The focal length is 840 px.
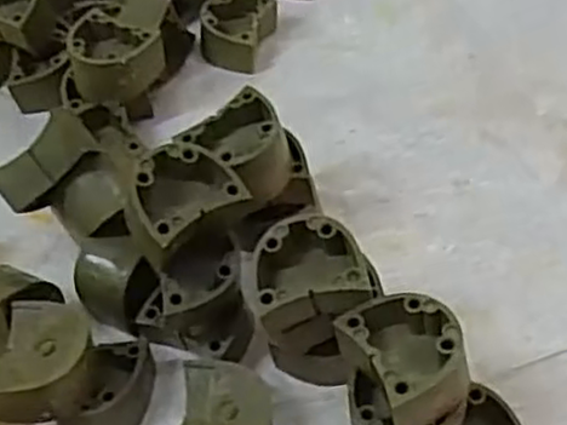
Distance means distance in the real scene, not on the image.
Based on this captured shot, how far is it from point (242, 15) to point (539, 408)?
28.4cm

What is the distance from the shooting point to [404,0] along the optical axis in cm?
51.8

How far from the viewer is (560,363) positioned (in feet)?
1.22

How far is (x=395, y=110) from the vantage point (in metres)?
0.47

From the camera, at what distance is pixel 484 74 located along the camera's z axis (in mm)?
481

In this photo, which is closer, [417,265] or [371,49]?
[417,265]

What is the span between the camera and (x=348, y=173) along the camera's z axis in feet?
1.47

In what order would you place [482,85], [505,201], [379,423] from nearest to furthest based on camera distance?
[379,423] → [505,201] → [482,85]

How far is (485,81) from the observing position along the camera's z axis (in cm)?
47.9

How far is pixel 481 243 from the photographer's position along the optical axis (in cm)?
41.4

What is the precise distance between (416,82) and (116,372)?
23.5 centimetres

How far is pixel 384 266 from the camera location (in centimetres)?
41.2

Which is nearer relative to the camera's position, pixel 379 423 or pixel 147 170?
pixel 379 423

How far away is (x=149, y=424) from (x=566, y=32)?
0.32 meters

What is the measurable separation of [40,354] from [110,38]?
0.646 ft

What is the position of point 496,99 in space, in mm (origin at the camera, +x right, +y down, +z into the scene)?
(120, -64, 472)

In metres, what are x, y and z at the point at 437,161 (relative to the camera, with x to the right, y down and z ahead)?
(0.083, -0.027, 0.449)

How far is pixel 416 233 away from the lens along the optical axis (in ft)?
1.39

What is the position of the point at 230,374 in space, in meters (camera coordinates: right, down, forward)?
(-0.022, 0.069, 0.357)

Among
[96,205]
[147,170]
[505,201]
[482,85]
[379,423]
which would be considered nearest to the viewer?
[379,423]

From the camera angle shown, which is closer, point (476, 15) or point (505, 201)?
point (505, 201)

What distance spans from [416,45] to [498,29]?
1.98 inches

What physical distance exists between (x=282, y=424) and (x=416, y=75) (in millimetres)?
221
